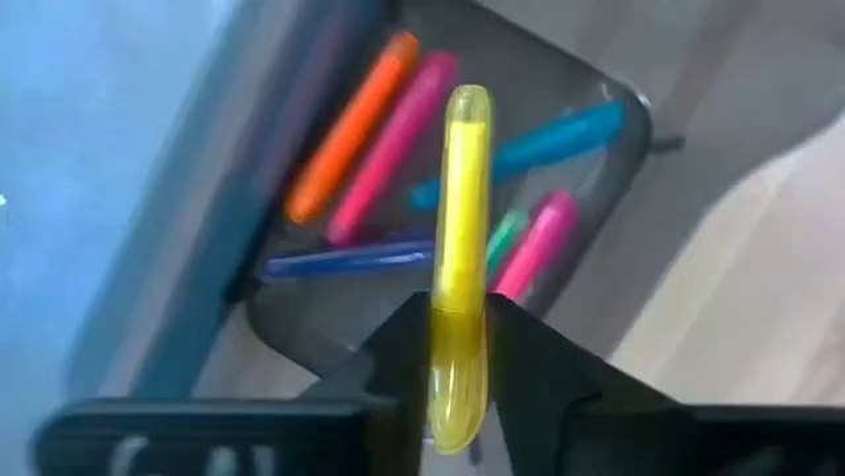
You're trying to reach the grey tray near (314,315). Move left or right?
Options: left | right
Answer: left
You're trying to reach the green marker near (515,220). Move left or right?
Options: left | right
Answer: right
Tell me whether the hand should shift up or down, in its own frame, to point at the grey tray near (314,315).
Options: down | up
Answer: down
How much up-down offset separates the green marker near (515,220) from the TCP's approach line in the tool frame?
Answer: up: 0.6 cm
